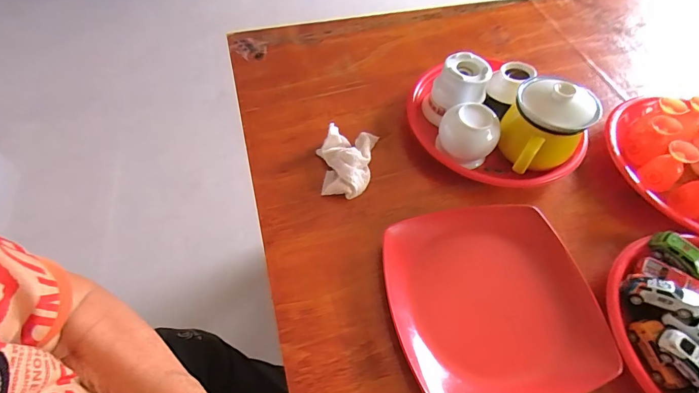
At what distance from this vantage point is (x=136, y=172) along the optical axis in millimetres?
1211

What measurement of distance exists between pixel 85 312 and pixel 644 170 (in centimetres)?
64.3

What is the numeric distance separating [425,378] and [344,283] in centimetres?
12.2

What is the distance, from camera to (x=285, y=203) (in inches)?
18.58

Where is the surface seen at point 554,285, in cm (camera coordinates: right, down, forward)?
(22.3, 9.7, 42.2)

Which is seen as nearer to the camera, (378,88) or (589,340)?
(589,340)

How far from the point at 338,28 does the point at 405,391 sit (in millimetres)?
580

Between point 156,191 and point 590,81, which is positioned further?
point 156,191

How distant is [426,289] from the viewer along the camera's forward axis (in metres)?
0.41

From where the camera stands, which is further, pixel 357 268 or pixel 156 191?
pixel 156 191

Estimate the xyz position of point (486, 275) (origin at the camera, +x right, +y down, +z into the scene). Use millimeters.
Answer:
(151, 88, 427)

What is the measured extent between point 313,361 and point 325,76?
420 mm

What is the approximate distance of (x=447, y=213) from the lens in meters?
0.45

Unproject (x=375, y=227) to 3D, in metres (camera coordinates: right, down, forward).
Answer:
(0.031, 0.037, 0.461)

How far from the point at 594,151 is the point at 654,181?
0.08m

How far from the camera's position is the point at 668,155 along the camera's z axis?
485mm

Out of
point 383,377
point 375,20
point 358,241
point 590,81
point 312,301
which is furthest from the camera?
point 375,20

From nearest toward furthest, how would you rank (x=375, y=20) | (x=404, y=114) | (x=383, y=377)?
1. (x=383, y=377)
2. (x=404, y=114)
3. (x=375, y=20)

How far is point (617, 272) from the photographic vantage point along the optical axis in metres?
0.42

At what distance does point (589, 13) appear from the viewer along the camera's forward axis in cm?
75.9

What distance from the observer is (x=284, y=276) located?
0.42m

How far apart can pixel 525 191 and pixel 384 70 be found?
295mm

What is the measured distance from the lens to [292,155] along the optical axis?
0.52 metres
